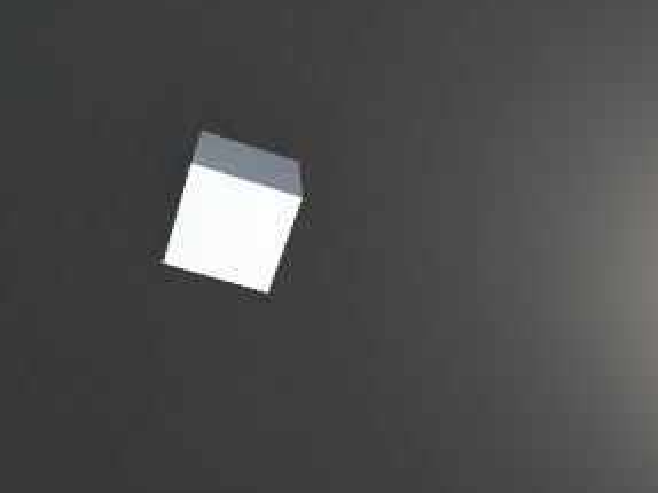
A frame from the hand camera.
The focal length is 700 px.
closer to camera (the block at column 235, row 212 vs pixel column 585, row 239) ... The block at column 235, row 212.
pixel column 491, row 478 depth from viewpoint ... 29 centimeters.
pixel column 583, row 397 camera range ... 27 centimeters.
pixel column 386, row 85 distance from lens ... 21 centimeters.
pixel column 583, row 397 distance from the block at column 235, row 212 ... 16 centimeters.
camera range to pixel column 30, row 168 ... 22 centimeters.
spatial distance pixel column 491, row 478 to pixel column 386, row 85 ... 17 centimeters.
point-to-point distance pixel column 191, row 76–pixel column 585, row 239 ... 14 centimeters.
